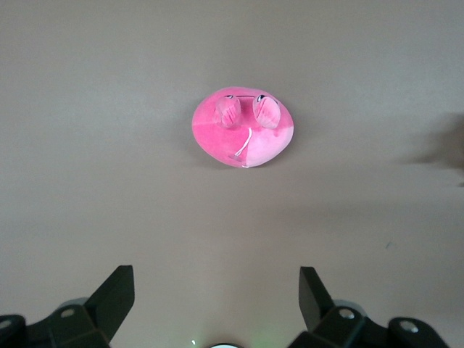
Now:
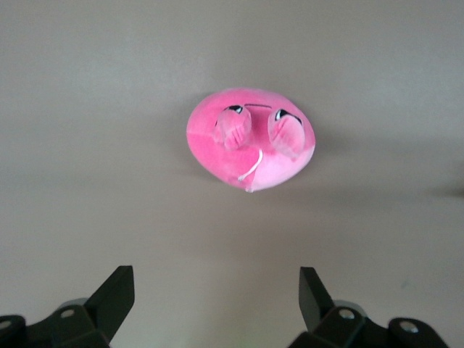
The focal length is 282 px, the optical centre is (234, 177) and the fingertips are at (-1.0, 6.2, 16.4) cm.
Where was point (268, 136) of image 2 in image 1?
[254, 115]
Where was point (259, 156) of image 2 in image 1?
[249, 133]
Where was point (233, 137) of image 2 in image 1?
[228, 114]
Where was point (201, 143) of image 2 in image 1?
[204, 131]
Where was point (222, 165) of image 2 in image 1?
[221, 145]
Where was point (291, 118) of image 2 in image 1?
[269, 98]
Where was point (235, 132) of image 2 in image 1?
[228, 111]
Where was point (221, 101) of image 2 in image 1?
[217, 95]
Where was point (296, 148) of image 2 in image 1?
[274, 118]
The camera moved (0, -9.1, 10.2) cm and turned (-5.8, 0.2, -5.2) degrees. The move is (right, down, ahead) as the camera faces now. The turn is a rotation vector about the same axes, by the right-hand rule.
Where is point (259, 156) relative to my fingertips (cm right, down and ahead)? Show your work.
Same point in image 1: (249, 133)
Lens distortion: small
Without the rotation = (249, 133) rotated by (5.8, -0.2, 5.2) degrees = (254, 105)
Shift in y = 105 - 156 = -51 px
Pixels from centre = 105 - 177 = -72 px
Depth = (focal length * move down - pixels from centre * move ahead) / shift = (282 * (-9.1) - (-72) * 10.2) / (-51) = (-2566.2 - (-734.4)) / (-51) = -1831.8 / (-51) = 35.9 cm
Right of the camera = (x - centre x) * depth / focal length = (259 - 234) * 35.9 / 282 = 3.2 cm
Down from the camera = (y - centre y) * depth / focal length = (156 - 177) * 35.9 / 282 = -2.7 cm
From the fingertips = (right, down, depth) - fingertips = (3.2, -2.7, 35.9) - (-1.0, 6.2, 16.4) = (4.2, -8.9, 19.5) cm
Between the fingers? no
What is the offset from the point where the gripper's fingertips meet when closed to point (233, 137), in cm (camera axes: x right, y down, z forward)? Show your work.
Same point in image 1: (228, 114)
Lens distortion: small
Without the rotation = (228, 114) rotated by (5.8, -0.2, 5.2) degrees = (234, 83)
Shift in y = 83 - 137 = -54 px
Pixels from centre = 83 - 177 = -94 px
Depth = (focal length * move down - pixels from centre * move ahead) / shift = (282 * (-9.1) - (-94) * 10.2) / (-54) = (-2566.2 - (-958.8)) / (-54) = -1607.4 / (-54) = 29.8 cm
Right of the camera = (x - centre x) * depth / focal length = (233 - 234) * 29.8 / 282 = -0.1 cm
Down from the camera = (y - centre y) * depth / focal length = (137 - 177) * 29.8 / 282 = -4.2 cm
From the fingertips = (right, down, depth) - fingertips = (-0.1, -4.2, 29.8) - (-1.0, 6.2, 16.4) = (0.9, -10.4, 13.4) cm
Between the fingers? no
